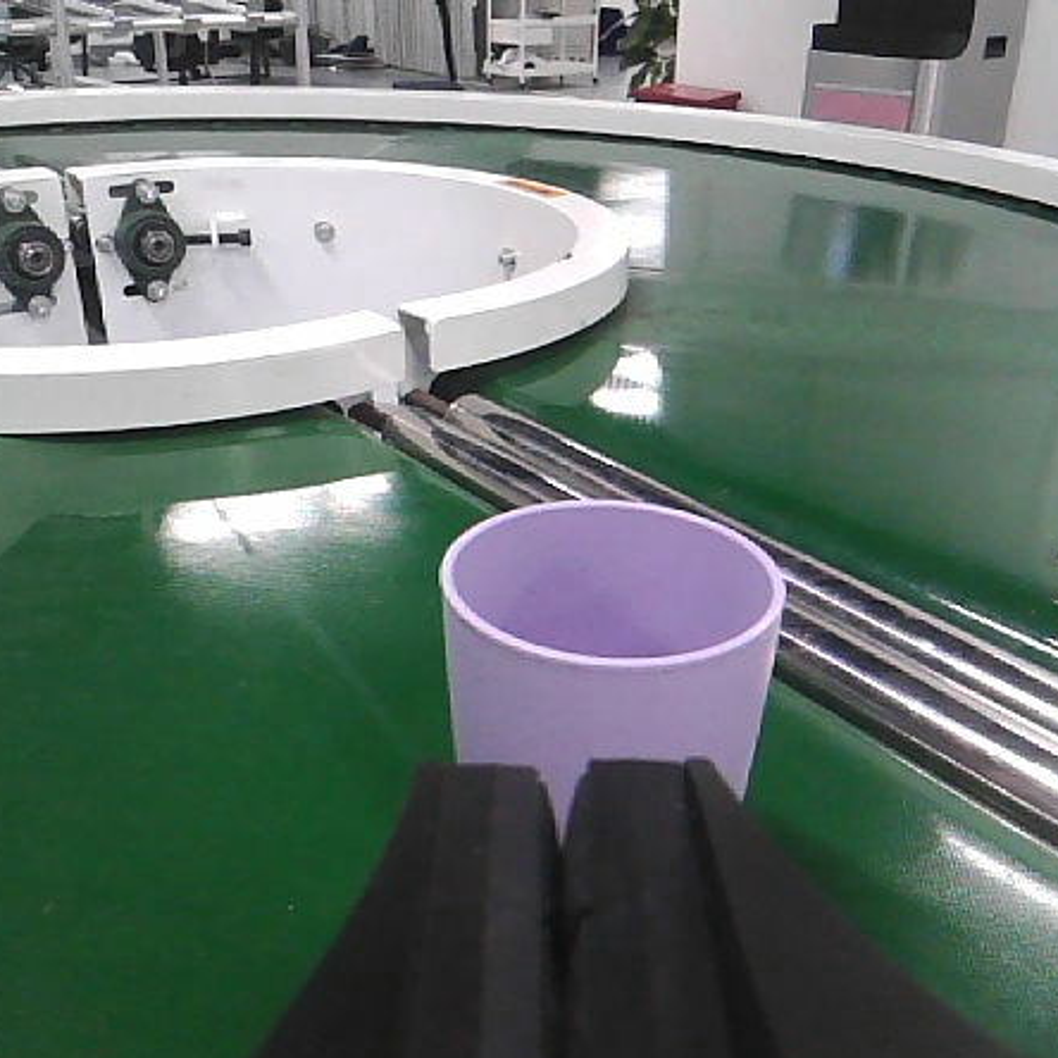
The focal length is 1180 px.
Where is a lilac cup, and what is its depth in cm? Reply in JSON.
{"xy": [611, 642], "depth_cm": 31.0}
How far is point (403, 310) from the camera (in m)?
0.67
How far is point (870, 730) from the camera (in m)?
0.40
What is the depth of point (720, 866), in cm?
9.5
